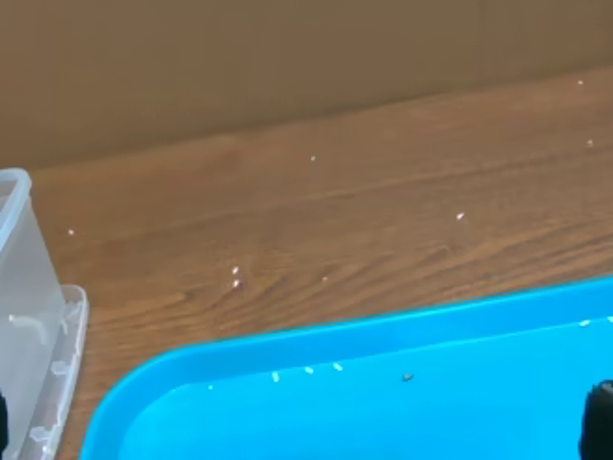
Subtracting the depth of the spot at pixel 127,395 from that of the spot at pixel 269,185 gives 7.5 inches.
As far as I can tell, the spot at pixel 155,330 is 14.9 inches from the camera.
As far as I can tell, the spot at pixel 483,194 is 17.5 inches from the camera.
For the spot at pixel 34,38 versus the spot at pixel 425,174, the deeper object is the spot at pixel 34,38.
The spot at pixel 597,248 sits 14.7 inches from the camera.
